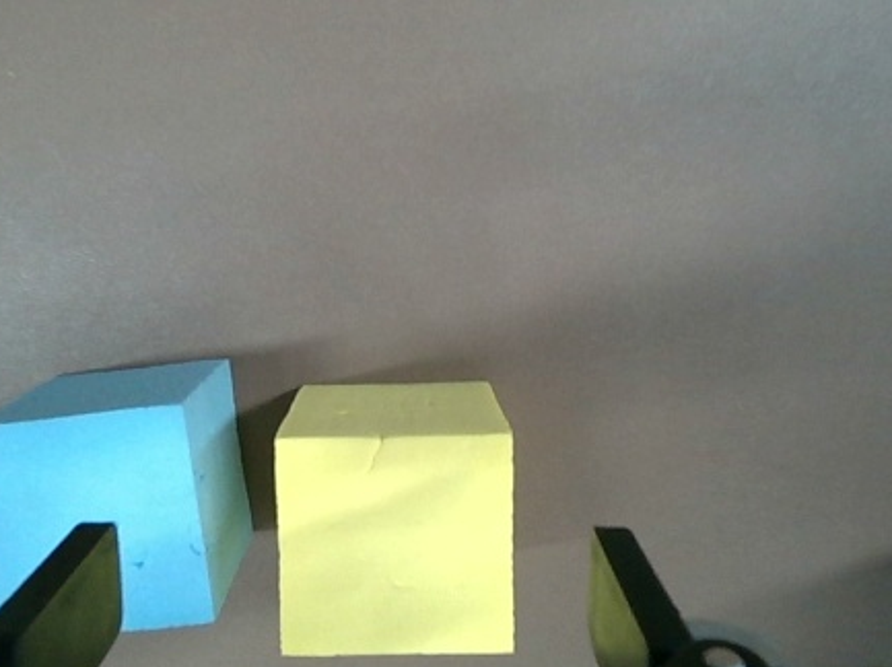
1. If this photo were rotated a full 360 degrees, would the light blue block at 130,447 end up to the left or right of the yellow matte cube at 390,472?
Left.
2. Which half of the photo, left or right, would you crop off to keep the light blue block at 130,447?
Right.
